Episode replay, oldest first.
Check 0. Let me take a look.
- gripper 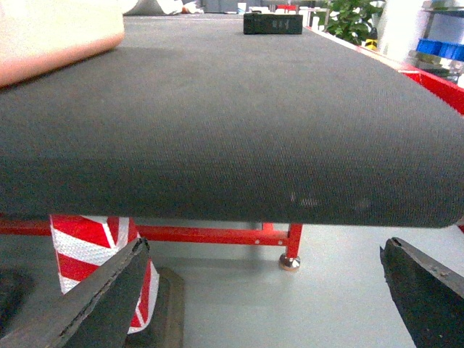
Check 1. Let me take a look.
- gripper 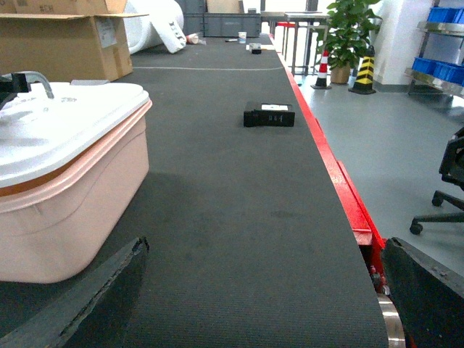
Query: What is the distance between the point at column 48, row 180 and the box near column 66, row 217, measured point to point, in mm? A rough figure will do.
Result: 48 millimetres
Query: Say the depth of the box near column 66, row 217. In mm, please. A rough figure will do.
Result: 293 millimetres
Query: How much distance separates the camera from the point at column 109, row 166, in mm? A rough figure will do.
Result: 368 millimetres
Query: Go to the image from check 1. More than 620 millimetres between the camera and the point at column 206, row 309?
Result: no
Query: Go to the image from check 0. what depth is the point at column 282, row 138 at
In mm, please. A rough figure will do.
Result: 186 millimetres
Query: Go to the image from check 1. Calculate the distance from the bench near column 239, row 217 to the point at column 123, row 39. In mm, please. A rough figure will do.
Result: 1198 millimetres
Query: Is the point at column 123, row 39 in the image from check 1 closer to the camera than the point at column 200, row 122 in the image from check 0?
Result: no
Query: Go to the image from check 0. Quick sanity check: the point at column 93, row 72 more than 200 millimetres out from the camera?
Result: yes
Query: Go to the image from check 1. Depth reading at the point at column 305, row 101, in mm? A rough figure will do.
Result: 985 millimetres
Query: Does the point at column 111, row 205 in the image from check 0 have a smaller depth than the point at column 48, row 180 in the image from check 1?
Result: yes
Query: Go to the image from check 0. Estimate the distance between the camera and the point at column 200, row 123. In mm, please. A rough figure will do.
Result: 199 millimetres
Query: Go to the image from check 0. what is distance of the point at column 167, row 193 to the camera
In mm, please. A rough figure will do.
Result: 192 millimetres
